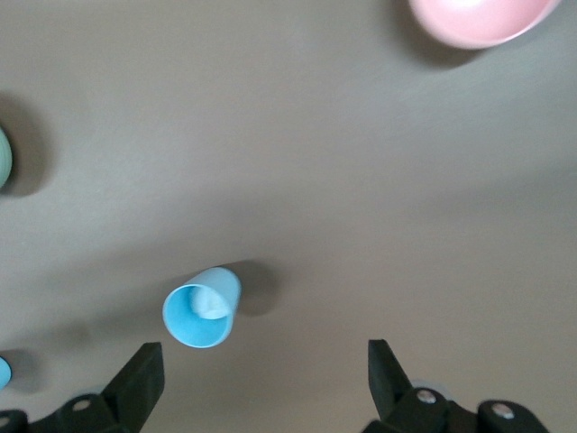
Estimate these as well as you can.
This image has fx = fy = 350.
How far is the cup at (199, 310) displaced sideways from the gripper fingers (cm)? left: 9.6 centimetres
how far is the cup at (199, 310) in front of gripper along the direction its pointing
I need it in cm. 24.7 centimetres
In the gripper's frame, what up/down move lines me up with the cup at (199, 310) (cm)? down: 8.1 centimetres
